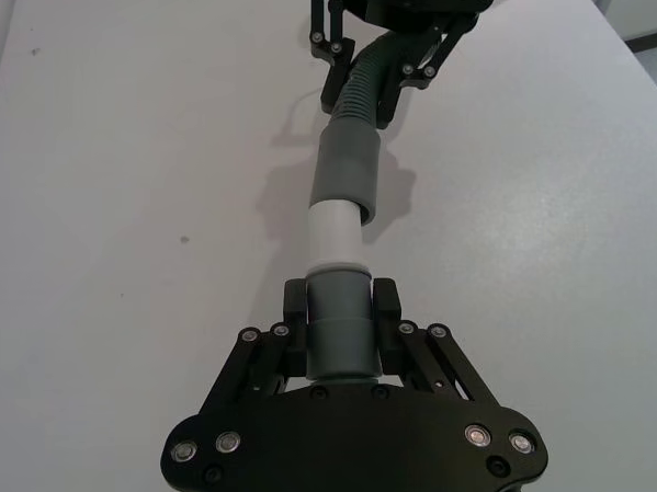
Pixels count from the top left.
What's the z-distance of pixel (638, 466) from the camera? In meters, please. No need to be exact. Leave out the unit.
0.17
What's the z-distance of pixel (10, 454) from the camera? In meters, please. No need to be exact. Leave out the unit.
0.17
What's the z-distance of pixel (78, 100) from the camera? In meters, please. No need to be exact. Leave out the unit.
0.31
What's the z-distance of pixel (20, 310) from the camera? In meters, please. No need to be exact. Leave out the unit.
0.21
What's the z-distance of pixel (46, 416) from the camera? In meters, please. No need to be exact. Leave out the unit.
0.18
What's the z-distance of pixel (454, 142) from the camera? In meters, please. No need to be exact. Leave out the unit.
0.28
